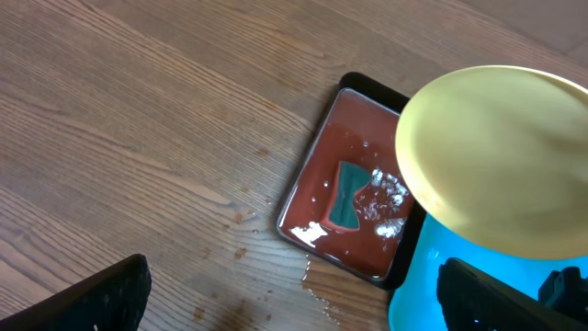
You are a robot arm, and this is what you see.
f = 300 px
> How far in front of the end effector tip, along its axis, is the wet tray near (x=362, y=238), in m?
About 0.263 m along the axis.
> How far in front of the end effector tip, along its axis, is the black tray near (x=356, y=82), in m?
About 0.399 m along the axis.
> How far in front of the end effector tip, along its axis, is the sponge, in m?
About 0.256 m along the axis.
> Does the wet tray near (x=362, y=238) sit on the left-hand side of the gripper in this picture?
nope
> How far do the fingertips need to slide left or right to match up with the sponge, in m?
Approximately 0.061 m to the right.
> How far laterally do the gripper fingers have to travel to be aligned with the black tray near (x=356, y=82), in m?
About 0.093 m to the right, I think.
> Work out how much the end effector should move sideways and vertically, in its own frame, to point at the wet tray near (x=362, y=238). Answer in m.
It's 0.095 m to the right and 0.205 m down in the gripper's frame.
